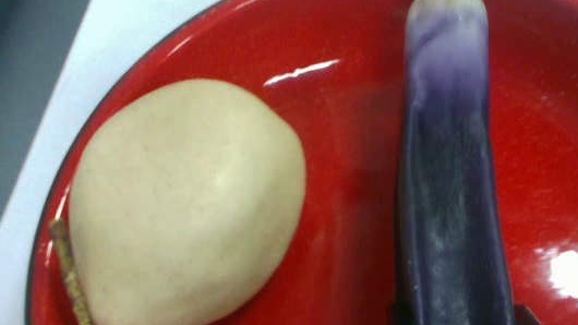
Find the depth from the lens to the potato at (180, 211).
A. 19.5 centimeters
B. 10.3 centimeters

A

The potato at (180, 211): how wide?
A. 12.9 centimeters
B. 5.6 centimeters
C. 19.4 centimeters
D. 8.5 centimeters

D

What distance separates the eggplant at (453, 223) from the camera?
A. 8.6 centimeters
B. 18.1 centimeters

B

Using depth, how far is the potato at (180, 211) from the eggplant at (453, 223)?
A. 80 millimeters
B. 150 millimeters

A

